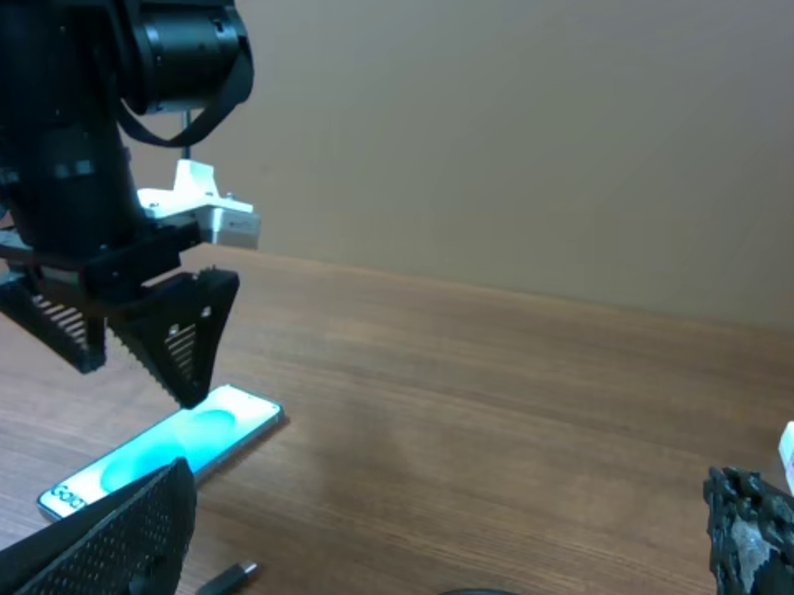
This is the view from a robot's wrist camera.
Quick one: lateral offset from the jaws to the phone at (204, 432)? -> 0.181m left
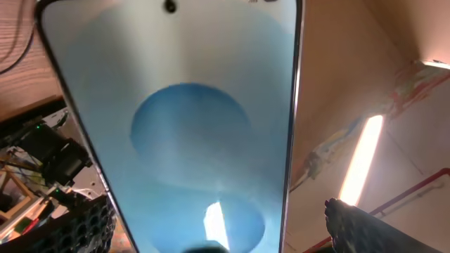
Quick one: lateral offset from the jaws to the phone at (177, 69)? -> 0.013m left
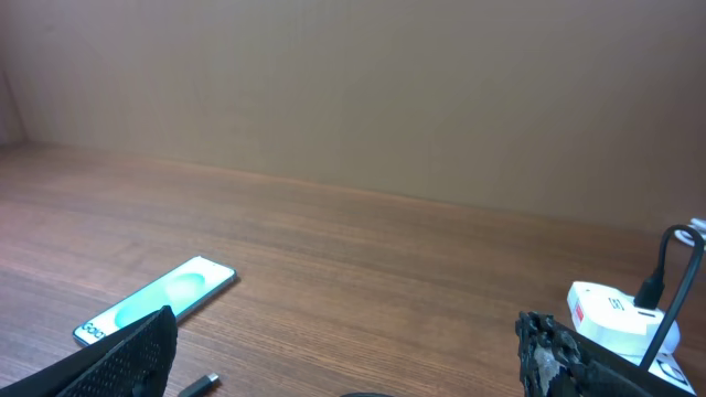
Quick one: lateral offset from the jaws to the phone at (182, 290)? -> 0.180m left
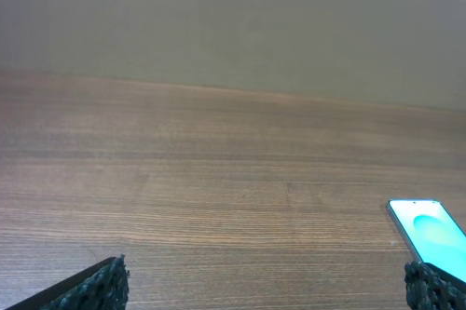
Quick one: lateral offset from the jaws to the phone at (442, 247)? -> 0.174m right
